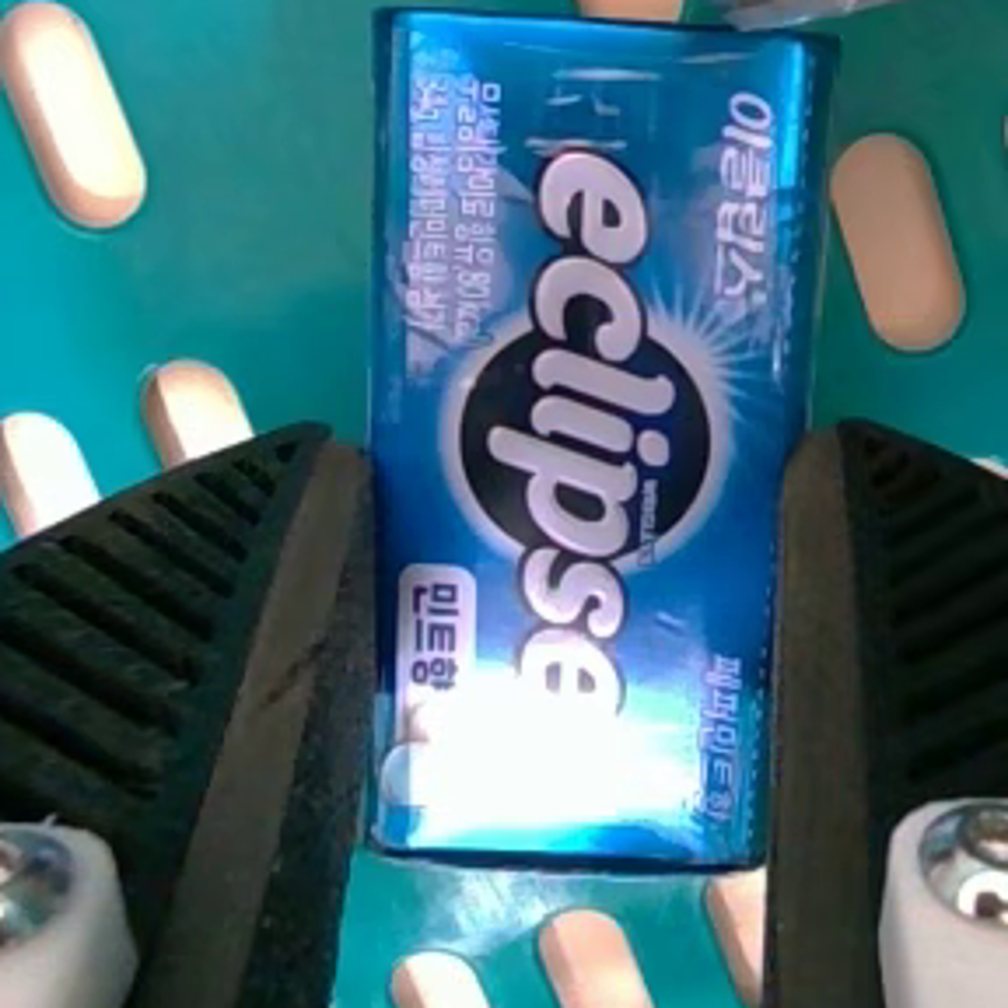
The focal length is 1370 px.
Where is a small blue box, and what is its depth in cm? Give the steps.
Location: (596, 190)
Endpoints: (549, 857), (608, 26)
Apparent span = √((608 − 549)² + (857 − 26)²) = 833 px
Physical span ≈ 7.4 cm
Depth = focal length × physical span / apparent span = 1370 × 7.4 / 833 = 12.2 cm
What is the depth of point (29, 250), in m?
0.138
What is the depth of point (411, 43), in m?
0.114
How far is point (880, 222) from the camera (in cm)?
13.7
